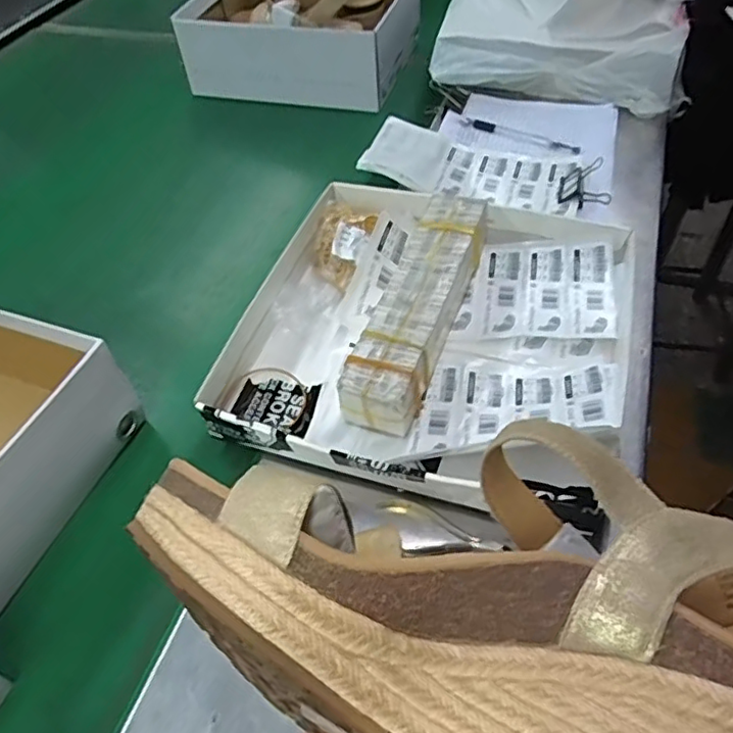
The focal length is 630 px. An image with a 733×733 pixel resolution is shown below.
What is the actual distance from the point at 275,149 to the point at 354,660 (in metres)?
0.812

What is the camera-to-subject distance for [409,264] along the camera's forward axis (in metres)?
0.577

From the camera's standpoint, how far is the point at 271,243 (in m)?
0.718

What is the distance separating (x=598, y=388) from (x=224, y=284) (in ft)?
1.294

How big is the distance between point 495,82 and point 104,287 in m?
0.574

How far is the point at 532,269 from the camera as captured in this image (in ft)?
2.050

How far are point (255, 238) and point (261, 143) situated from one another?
0.261 m

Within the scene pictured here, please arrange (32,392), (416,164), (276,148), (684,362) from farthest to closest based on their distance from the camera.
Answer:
(684,362)
(276,148)
(416,164)
(32,392)

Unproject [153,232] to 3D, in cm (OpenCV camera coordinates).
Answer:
(-24.7, -15.6, 72.9)

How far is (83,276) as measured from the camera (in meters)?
0.685

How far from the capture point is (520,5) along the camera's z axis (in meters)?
0.886

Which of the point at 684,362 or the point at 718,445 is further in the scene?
the point at 684,362

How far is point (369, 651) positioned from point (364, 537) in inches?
9.80

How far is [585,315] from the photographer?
0.578 m

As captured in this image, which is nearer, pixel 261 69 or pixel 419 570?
pixel 419 570

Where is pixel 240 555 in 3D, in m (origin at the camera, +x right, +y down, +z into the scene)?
(-0.043, 0.065, 0.215)

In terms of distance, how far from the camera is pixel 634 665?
0.654 ft

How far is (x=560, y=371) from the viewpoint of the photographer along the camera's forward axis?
55.1 centimetres

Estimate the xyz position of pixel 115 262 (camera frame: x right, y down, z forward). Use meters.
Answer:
(-0.278, -0.115, 0.696)

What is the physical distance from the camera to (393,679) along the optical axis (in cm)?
20.6

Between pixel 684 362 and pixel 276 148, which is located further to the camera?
pixel 684 362

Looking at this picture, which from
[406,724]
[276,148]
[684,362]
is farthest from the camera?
[684,362]

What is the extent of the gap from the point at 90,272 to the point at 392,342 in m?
0.379
